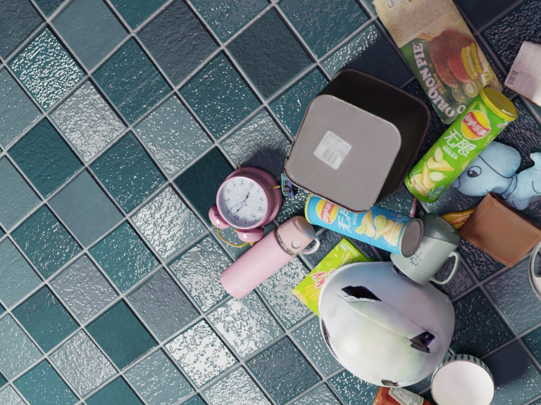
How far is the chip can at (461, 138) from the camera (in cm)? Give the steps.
Opposite edges: (505, 96), (411, 194)
Real size across the line of sight ≈ 22.5 cm
Size in pixels = √((505 − 411)² + (194 − 96)²) = 136 px
Focal length ≈ 650 px
Distance = focal length × real size / size in pixels = 650 × 22.5 / 136 = 107.5 cm
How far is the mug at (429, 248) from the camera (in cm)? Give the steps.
Opposite edges: (453, 227), (409, 278)
Real size across the line of sight ≈ 11.9 cm
Size in pixels = √((453 − 409)² + (278 − 227)²) = 67 px
Distance = focal length × real size / size in pixels = 650 × 11.9 / 67 = 115.4 cm
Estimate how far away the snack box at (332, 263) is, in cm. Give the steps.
Opposite edges: (358, 248), (303, 303)
Real size across the line of sight ≈ 14.9 cm
Size in pixels = √((358 − 303)² + (303 − 248)²) = 78 px
Distance = focal length × real size / size in pixels = 650 × 14.9 / 78 = 124.2 cm
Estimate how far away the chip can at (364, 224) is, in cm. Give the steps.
Opposite edges: (304, 204), (421, 241)
Real size across the line of sight ≈ 21.2 cm
Size in pixels = √((421 − 304)² + (241 − 204)²) = 123 px
Distance = focal length × real size / size in pixels = 650 × 21.2 / 123 = 112.0 cm
